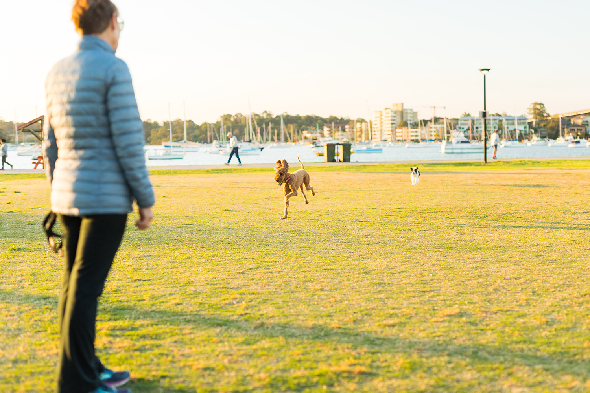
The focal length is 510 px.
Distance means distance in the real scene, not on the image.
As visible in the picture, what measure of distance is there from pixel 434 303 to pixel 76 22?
10.4ft

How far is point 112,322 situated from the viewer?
363 cm

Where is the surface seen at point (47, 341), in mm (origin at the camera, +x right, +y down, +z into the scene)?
(-1603, 939, 3287)

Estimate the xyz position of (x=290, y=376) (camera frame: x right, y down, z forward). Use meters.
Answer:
(-0.02, 0.96, 2.71)

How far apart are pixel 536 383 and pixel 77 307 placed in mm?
2320

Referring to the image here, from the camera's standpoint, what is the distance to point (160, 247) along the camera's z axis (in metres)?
6.52

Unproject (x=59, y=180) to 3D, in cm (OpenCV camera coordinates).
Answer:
(-113, -8, 244)

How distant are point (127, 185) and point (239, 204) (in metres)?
8.85

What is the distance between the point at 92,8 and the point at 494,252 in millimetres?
5104

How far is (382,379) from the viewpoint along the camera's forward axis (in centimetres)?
267

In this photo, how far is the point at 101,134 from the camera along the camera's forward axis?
236cm

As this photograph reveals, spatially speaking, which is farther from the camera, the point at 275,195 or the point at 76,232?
the point at 275,195

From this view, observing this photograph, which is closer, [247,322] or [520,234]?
[247,322]

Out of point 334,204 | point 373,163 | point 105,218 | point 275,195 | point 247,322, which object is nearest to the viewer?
point 105,218

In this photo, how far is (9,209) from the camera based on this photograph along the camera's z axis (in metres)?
10.7

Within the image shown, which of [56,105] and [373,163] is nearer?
[56,105]

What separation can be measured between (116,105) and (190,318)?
1890mm

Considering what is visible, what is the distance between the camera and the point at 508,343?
3154mm

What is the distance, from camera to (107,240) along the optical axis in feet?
8.00

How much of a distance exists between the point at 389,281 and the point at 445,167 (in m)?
20.6

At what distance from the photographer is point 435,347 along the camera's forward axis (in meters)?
3.10

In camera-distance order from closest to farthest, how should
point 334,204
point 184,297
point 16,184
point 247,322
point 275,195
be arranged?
1. point 247,322
2. point 184,297
3. point 334,204
4. point 275,195
5. point 16,184

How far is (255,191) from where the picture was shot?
553 inches
